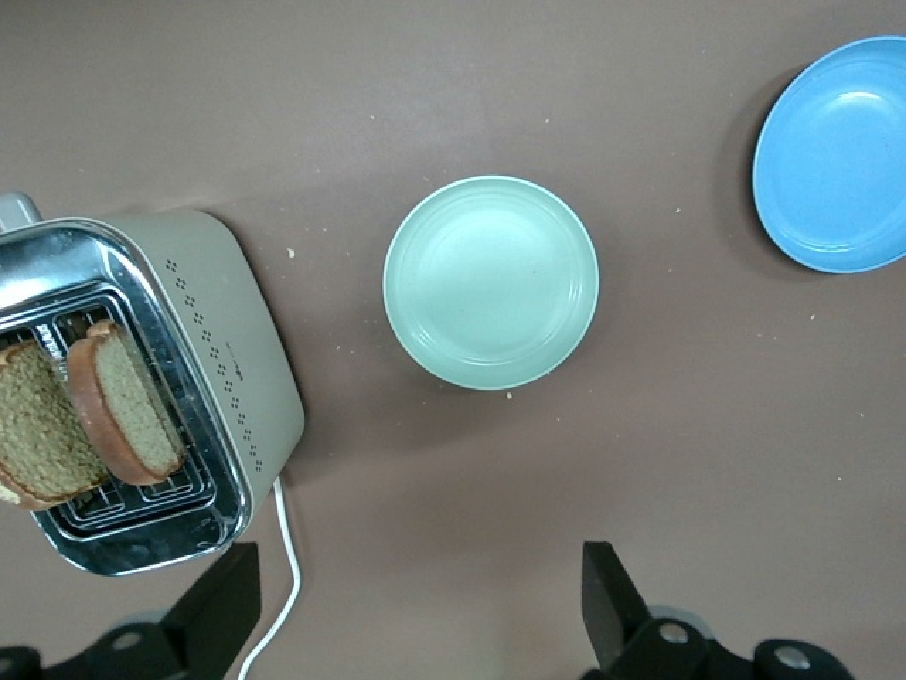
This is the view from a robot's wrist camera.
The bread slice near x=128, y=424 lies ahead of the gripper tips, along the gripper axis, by 17.0 centimeters.
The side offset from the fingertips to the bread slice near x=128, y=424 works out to 19.2 centimeters to the left.
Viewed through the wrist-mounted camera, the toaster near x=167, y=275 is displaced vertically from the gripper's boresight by 9.1 centimeters up.
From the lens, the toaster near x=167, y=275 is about 36.6 centimeters away.
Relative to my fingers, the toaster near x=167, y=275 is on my left.
